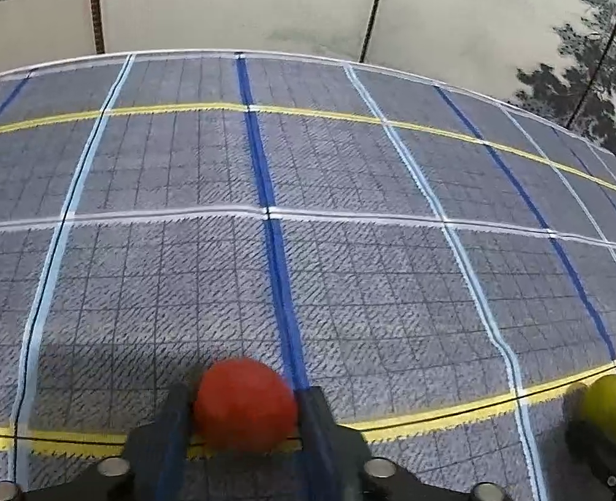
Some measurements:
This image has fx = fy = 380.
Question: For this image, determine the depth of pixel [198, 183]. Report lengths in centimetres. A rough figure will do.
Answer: Seen from the camera, pixel [198, 183] lies at a depth of 19 centimetres.

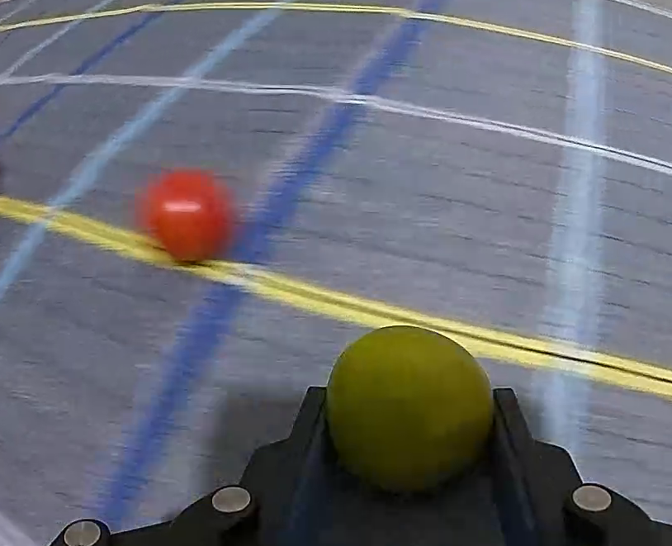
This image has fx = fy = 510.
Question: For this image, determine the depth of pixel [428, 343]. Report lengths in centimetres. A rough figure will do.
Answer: Seen from the camera, pixel [428, 343] lies at a depth of 10 centimetres.

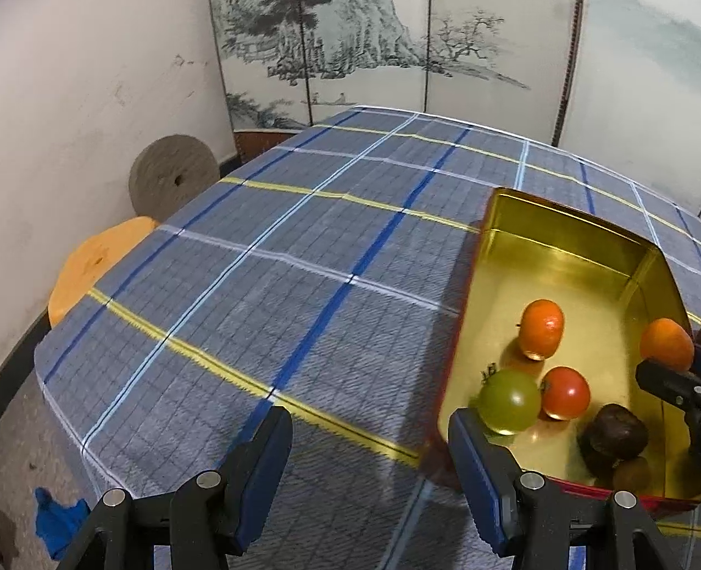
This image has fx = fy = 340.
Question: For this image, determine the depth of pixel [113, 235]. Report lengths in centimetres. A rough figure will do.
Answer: Seen from the camera, pixel [113, 235] lies at a depth of 66 centimetres.

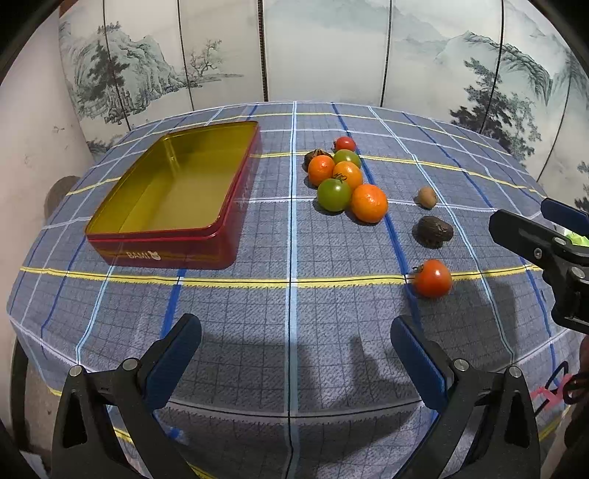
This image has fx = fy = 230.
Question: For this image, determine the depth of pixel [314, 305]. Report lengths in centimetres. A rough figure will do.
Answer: Seen from the camera, pixel [314, 305] lies at a depth of 17 centimetres.

